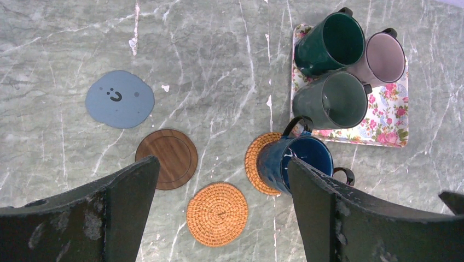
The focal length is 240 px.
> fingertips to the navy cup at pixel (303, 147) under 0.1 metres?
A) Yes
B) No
B
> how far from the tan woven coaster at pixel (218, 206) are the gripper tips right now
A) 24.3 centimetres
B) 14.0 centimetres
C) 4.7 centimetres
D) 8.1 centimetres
A
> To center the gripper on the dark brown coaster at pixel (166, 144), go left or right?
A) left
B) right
A
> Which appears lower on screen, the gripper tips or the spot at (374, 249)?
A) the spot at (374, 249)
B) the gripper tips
A
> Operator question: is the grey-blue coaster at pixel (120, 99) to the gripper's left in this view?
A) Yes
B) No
A
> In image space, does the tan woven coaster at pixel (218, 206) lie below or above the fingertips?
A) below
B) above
A
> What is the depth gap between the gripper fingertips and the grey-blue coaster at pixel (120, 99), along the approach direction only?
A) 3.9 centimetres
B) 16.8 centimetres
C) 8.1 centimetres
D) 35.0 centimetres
B
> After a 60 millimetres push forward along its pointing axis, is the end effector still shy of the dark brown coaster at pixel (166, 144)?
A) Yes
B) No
A
